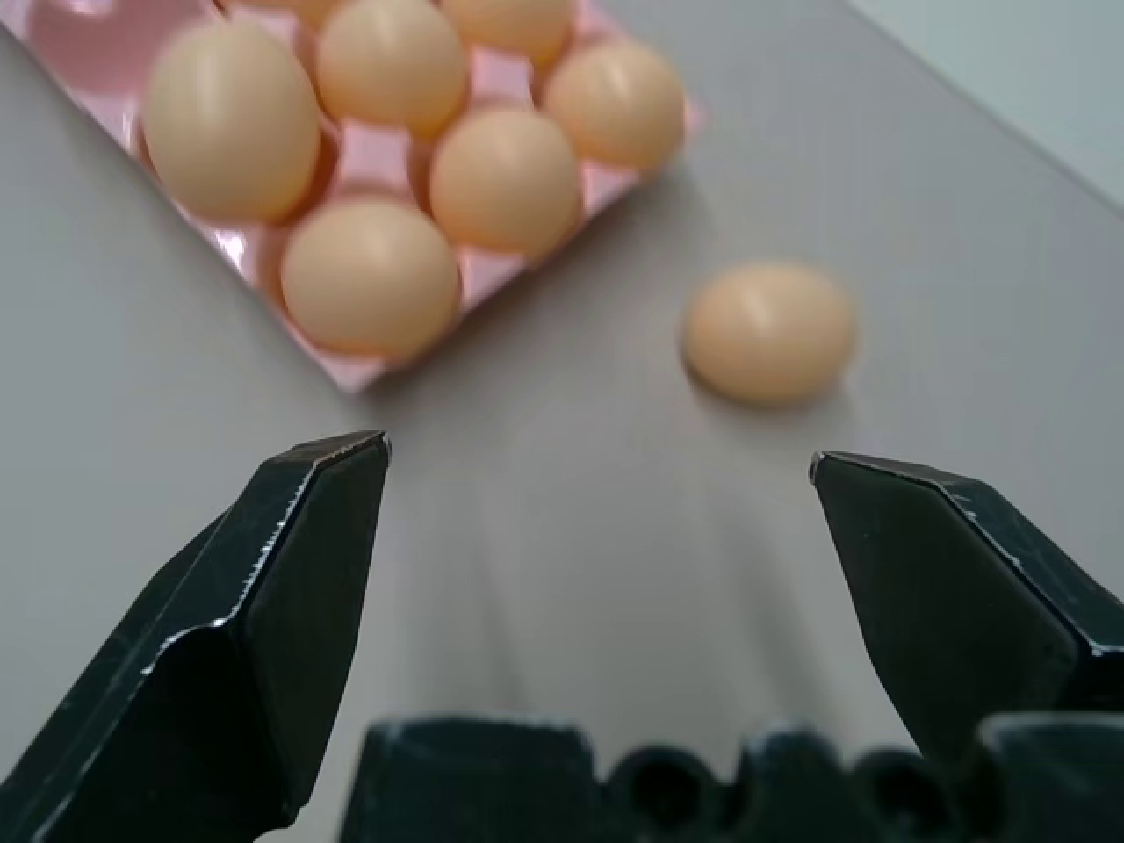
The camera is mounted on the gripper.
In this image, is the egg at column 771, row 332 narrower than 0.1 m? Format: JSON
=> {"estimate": true}
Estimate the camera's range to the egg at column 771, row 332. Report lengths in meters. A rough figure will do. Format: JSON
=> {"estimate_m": 0.18}
